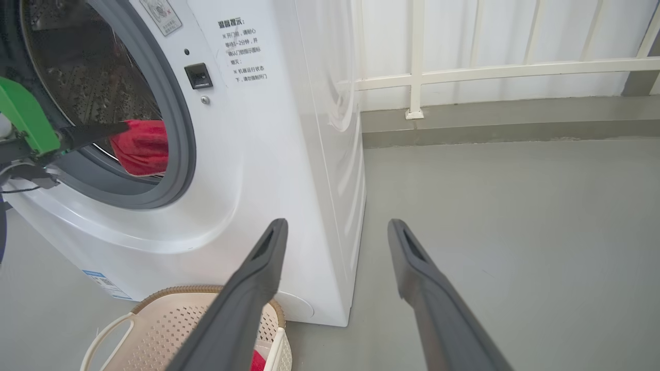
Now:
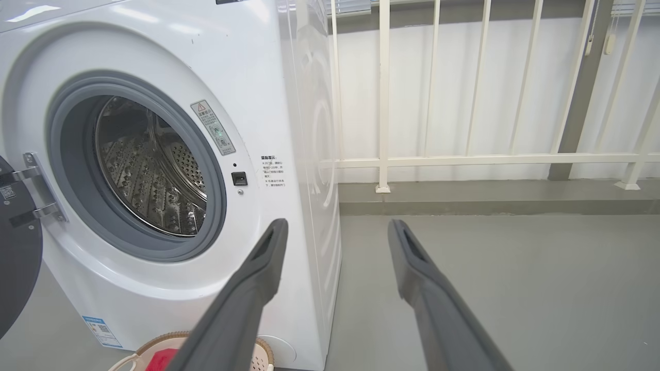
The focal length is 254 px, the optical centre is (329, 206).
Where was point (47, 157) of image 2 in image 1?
out of view
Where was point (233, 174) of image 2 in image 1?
[188, 69]
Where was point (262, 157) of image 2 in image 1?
[220, 25]
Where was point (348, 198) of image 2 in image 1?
[372, 127]
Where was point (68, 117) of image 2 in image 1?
out of view
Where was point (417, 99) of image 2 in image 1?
out of view
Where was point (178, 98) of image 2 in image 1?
out of view
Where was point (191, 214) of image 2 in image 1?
hidden
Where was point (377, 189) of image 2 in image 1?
[408, 115]
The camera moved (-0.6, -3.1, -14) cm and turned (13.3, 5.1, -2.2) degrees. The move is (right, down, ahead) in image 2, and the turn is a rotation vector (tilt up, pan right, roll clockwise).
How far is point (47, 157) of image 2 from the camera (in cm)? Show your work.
Match in image 1: out of view, so can't triangulate
Estimated depth ≈ 43.5 cm
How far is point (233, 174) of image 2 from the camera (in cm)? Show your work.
Match in image 1: (188, 69)
Lens distortion: small
With the camera's turn undone = (188, 69) rotated by (-13.3, -5.1, 2.2) degrees = (176, 128)
Disparity in x = 176 − 233 = -57 px
Pixels from centre = 176 − 329 = -153 px
Depth = (focal length × move right − pixels from centre × move ahead) / disparity = (254 × (-0.6) − (-153) × (-14)) / (-57) = (-152.4 − 2142) / (-57) = -2294.4 / (-57) = 40.3 cm
